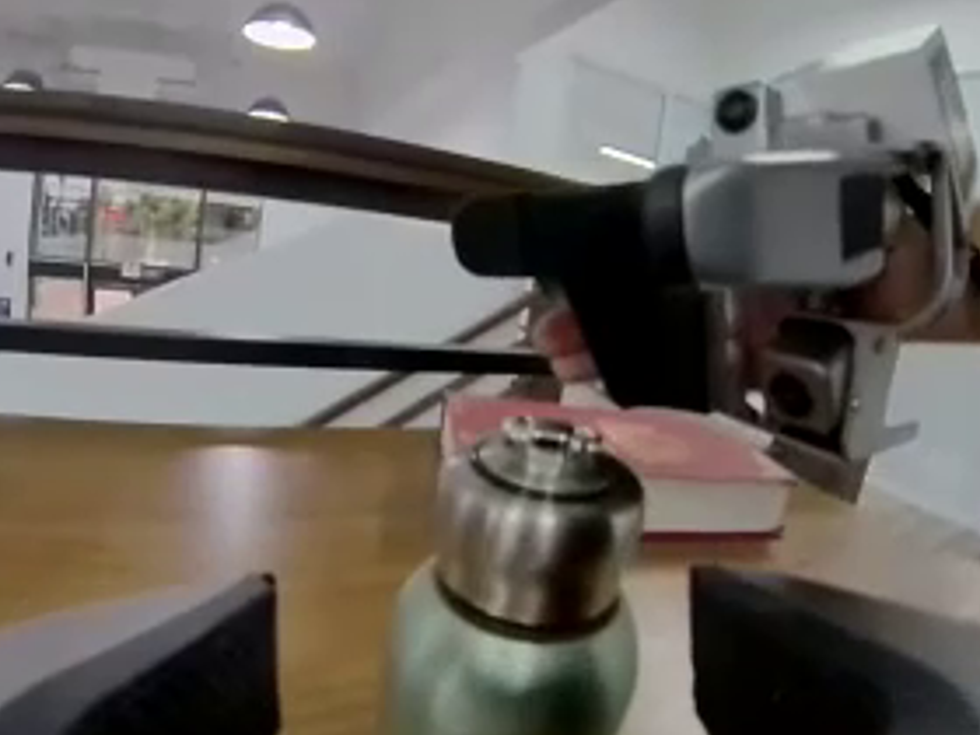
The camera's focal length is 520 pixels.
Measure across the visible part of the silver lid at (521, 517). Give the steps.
Real size ~ 4.7 cm
Edge pixels: (438, 490), (627, 553)
Size in the image = sqrt((627 - 438)**2 + (553 - 490)**2) = 199 px
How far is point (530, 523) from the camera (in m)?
0.110
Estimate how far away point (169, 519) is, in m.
0.288
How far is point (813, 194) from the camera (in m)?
0.096
